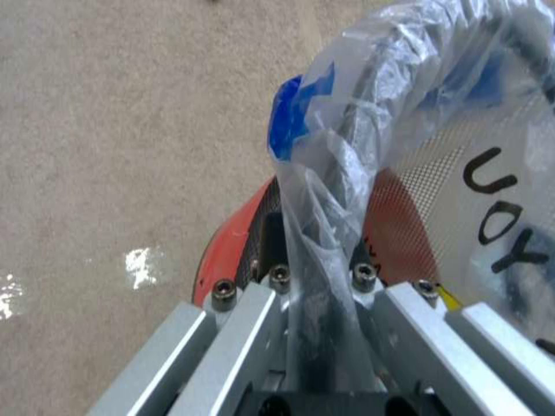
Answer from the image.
Q: Would you say the surface at column 487, row 69 sits under 8 in away from the camera? True or false?
A: true
Q: If I'm looking through this camera, how far away is the surface at column 179, row 285?
A: 15.9 in
Q: How far off is the surface at column 74, row 131 from whoever took this picture?
A: 16.7 in
Q: Compute the depth of the surface at column 157, row 271 in camera coordinates.
A: 15.8 in
Q: For this image, determine the depth of the surface at column 529, row 110.
A: 5.6 in
Q: depth from camera for the surface at column 518, row 285
A: 7.1 in
